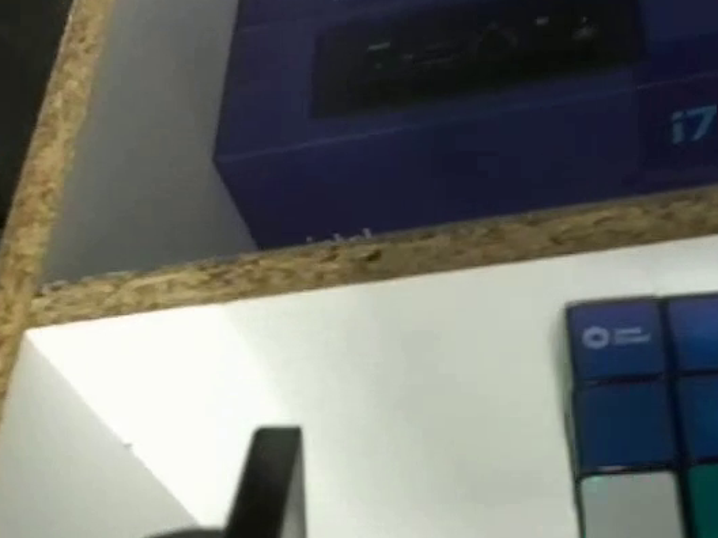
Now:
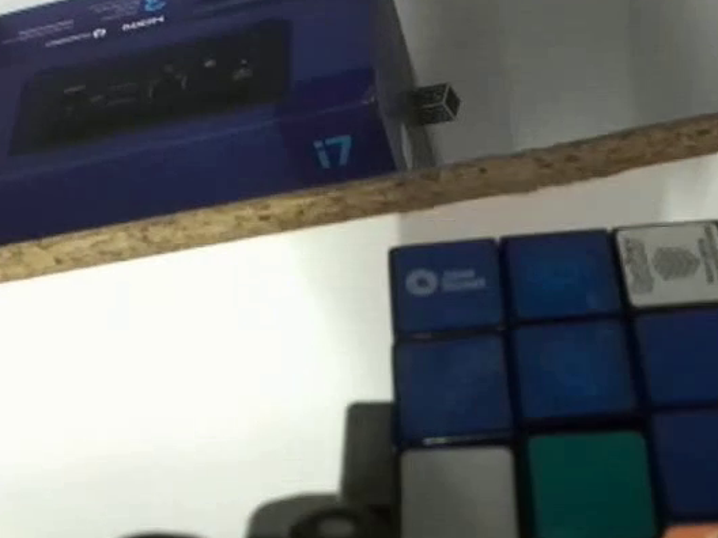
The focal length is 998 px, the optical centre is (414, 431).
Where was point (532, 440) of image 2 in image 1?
moved
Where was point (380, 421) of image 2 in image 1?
moved
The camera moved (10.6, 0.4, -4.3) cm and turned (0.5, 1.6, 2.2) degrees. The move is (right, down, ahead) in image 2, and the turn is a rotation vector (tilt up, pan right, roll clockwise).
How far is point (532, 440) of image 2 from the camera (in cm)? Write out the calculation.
In image 1: it moved, so can't triangulate
Depth ~ 15.4 cm
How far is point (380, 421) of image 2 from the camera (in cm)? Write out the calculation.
In image 1: it moved, so can't triangulate
Depth ~ 15.4 cm
